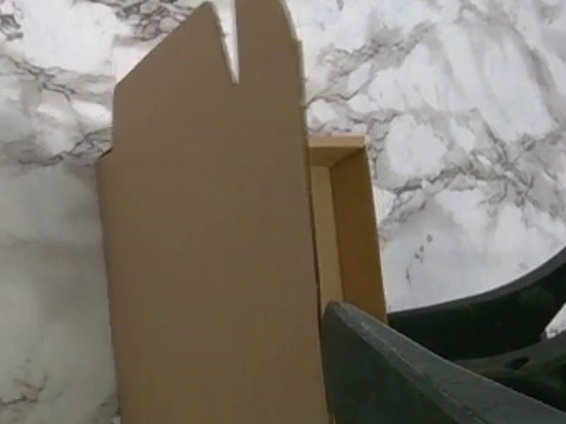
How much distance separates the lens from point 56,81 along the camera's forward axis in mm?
313

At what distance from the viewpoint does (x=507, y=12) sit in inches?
24.17

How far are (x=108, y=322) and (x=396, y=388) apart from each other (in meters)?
0.232

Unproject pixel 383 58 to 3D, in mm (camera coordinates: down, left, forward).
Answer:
(-100, -62, 491)

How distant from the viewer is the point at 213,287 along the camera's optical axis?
0.221 meters

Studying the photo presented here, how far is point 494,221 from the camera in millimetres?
571

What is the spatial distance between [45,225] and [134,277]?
50 millimetres

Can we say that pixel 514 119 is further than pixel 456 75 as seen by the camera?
Yes

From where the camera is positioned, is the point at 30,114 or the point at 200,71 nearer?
the point at 200,71

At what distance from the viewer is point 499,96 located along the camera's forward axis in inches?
23.36

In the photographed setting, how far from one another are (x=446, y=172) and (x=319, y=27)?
0.490 ft

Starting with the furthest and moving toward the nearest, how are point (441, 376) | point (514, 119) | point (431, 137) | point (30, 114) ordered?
1. point (514, 119)
2. point (431, 137)
3. point (30, 114)
4. point (441, 376)

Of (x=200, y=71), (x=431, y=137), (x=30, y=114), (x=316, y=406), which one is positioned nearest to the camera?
(x=316, y=406)

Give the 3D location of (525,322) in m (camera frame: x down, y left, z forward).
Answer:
(0.054, -0.115, 0.377)

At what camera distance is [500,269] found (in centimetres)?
57.1

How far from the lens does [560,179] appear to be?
0.652 meters

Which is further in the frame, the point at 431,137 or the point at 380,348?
the point at 431,137

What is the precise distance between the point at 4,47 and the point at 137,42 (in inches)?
2.84

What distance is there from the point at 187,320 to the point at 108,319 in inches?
3.67

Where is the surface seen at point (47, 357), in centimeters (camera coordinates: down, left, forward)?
(6.3, 10.2, 29.7)

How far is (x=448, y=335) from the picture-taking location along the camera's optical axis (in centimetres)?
38.4

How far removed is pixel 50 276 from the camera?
301 millimetres

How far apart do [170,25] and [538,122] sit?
0.375 meters
